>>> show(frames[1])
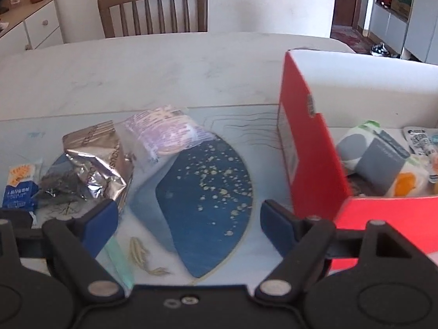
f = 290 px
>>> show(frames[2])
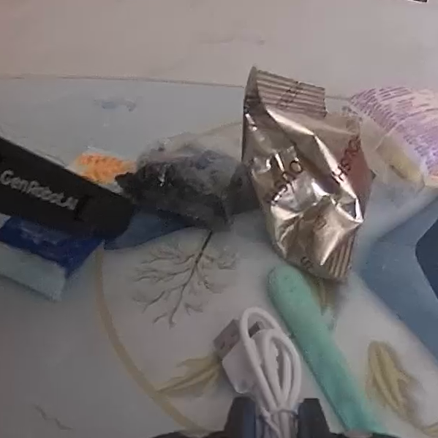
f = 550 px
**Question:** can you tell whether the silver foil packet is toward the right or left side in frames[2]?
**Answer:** right

